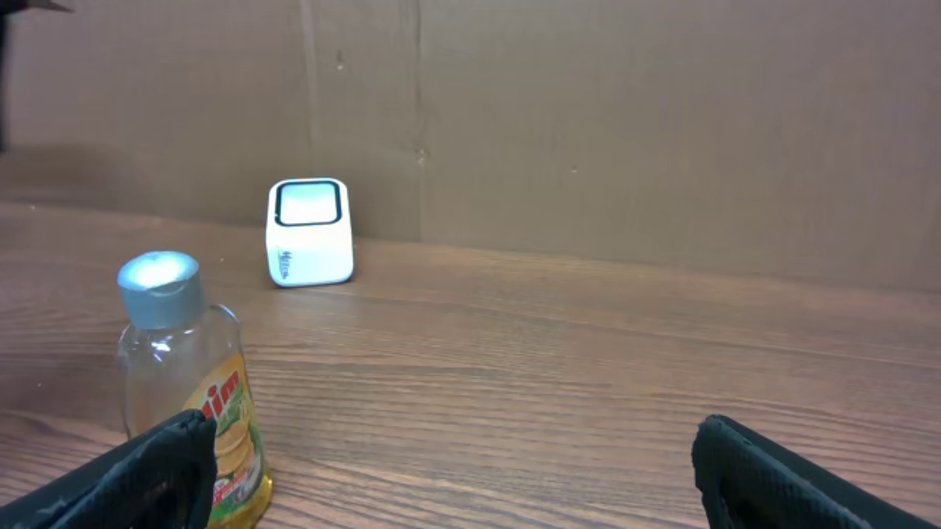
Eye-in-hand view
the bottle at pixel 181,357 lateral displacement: Left 12.9 cm
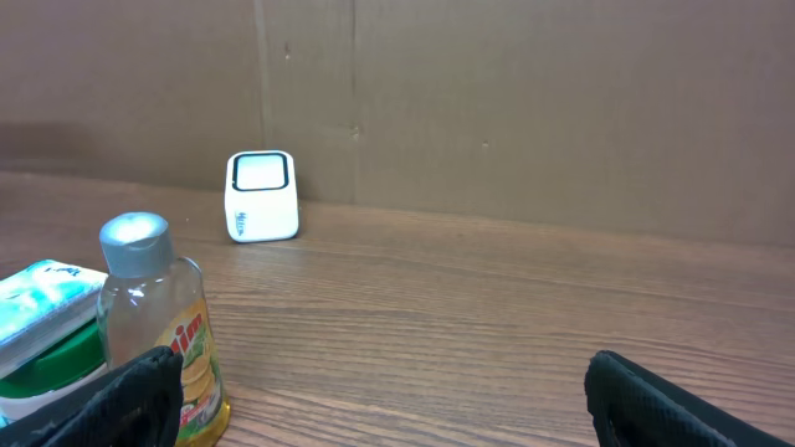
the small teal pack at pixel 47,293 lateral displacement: Left 20.5 cm
